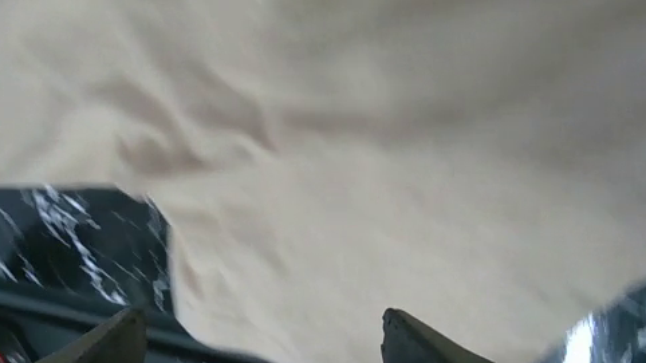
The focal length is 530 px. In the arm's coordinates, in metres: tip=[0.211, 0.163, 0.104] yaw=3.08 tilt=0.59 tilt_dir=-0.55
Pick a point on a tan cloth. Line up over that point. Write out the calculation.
Tan cloth: pixel (429, 119)
Where the gripper would land: (374, 190)
Offset right in the picture: about 0.018 m
Offset up in the picture: about 0.033 m
Picture right, in the arm's axes = (cos(yaw), sin(yaw)) = (cos(3.08), sin(3.08)) = (-0.998, 0.062)
Picture up, in the arm's axes = (-sin(yaw), cos(yaw)) = (-0.062, -0.998)
Move = offset right * picture right + offset up * picture up = 0.018 * (-0.998, 0.062) + 0.033 * (-0.062, -0.998) = (-0.020, -0.032) m
New position = tip + move = (0.211, 0.163) + (-0.020, -0.032) = (0.191, 0.131) m
Distance to move = sqrt((-0.020)^2 + (-0.032)^2) = 0.038 m
Lined up before moving (within 0.02 m)? 0.038 >= 0.02, so no
